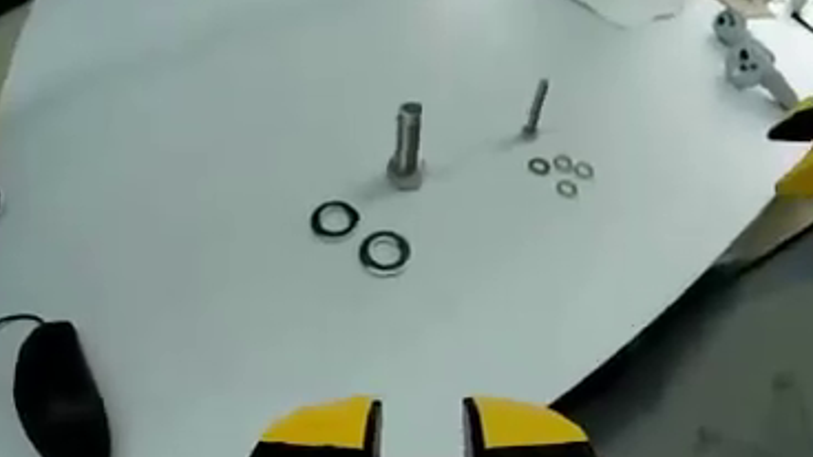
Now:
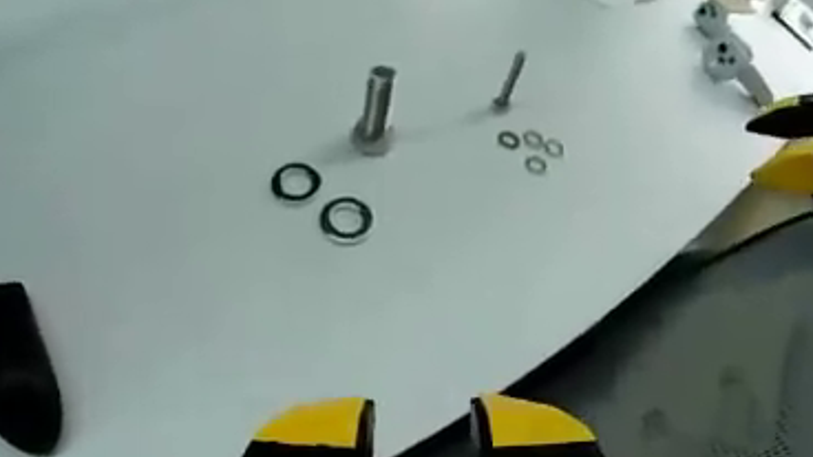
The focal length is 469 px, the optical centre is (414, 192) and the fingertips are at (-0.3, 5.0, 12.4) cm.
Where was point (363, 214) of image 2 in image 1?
[401, 247]
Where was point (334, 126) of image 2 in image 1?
[368, 164]
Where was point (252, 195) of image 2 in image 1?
[290, 233]
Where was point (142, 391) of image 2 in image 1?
[189, 420]
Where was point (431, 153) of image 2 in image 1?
[464, 184]
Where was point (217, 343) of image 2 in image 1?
[261, 374]
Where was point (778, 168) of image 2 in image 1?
[801, 177]
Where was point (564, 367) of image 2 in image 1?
[606, 384]
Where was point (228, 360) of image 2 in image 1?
[271, 390]
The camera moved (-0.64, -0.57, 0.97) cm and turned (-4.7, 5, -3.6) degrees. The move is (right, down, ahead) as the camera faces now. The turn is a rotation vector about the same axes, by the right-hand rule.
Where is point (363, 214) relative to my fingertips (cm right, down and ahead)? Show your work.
In image 1: (401, 247)
Lens distortion: small
With the camera's turn undone = (401, 247) rotated by (4.7, -5, 3.6) degrees = (358, 206)
Shift in y = 206 - 214 = -8 px, too small to triangulate
Estimated depth ~ 31.6 cm
Right of the camera = (x - centre x) * depth / focal length = (363 - 414) * 31.6 / 469 = -3.4 cm
Down from the camera = (y - centre y) * depth / focal length = (214 - 192) * 31.6 / 469 = 1.5 cm
From the fingertips = (right, down, depth) - fingertips = (-3.4, 1.5, 31.6) - (-0.3, 5.0, 12.4) = (-3.1, -3.5, 19.2) cm
Would the fingertips close on that exact spot? no
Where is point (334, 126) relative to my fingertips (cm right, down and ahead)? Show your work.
In image 1: (368, 164)
Lens distortion: small
With the camera's turn undone = (368, 164) rotated by (4.7, -5, 3.6) degrees = (329, 120)
Shift in y = 120 - 126 = -6 px, too small to triangulate
Estimated depth ~ 36.1 cm
Right of the camera ~ -6.3 cm
Down from the camera ~ -5.2 cm
From the fingertips = (right, down, depth) - fingertips = (-6.3, -5.2, 36.1) - (-0.3, 5.0, 12.4) = (-6.0, -10.2, 23.7) cm
Would the fingertips close on that exact spot? no
